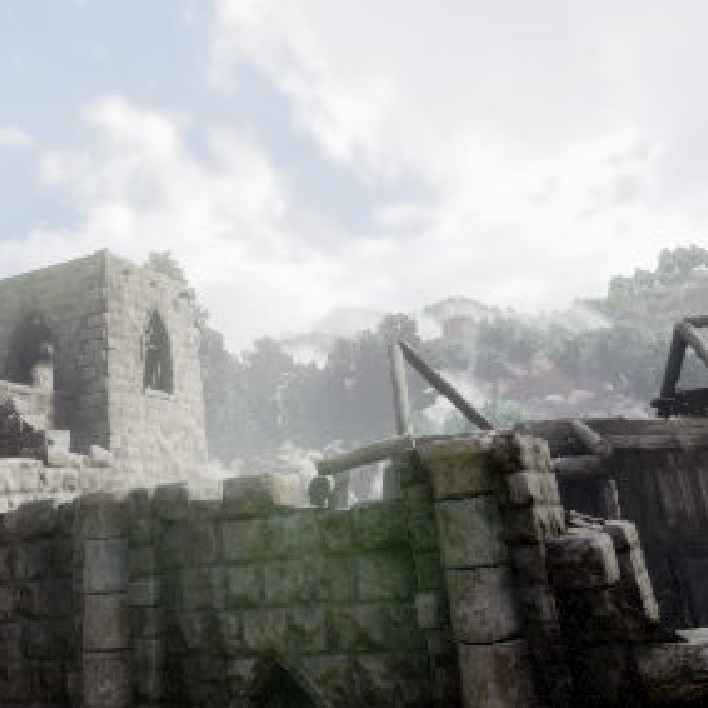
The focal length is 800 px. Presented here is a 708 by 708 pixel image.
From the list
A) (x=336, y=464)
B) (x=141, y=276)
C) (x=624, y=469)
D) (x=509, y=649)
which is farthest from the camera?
(x=141, y=276)

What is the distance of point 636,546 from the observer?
1361 centimetres

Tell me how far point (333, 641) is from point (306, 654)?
369 mm

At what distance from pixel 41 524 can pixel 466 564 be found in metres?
6.04

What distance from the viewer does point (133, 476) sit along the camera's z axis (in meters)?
25.5

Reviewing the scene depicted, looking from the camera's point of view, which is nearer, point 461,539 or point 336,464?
point 461,539

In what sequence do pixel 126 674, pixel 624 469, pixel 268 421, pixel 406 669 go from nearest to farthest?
pixel 406 669 → pixel 126 674 → pixel 624 469 → pixel 268 421

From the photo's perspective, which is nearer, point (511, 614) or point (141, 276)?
point (511, 614)

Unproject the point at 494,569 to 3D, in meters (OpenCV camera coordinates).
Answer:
(1.25, 1.94, 8.41)

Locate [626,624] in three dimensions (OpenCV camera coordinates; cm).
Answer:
(238, 233, 832)

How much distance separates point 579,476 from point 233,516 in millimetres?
12479

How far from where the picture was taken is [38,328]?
30.3 metres

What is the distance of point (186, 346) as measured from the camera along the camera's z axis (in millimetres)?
29916

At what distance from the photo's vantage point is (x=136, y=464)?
84.4ft

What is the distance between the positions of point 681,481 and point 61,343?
18279 millimetres

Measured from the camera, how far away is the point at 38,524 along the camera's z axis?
442 inches

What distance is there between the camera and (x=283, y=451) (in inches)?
1884

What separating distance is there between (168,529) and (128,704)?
1902 millimetres

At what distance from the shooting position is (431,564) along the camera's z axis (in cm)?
883

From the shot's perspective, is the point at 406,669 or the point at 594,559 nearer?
the point at 594,559

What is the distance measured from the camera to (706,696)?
7.98 meters

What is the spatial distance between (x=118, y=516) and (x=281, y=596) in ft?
7.54

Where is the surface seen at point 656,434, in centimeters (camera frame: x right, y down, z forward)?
(766, 181, 2294)
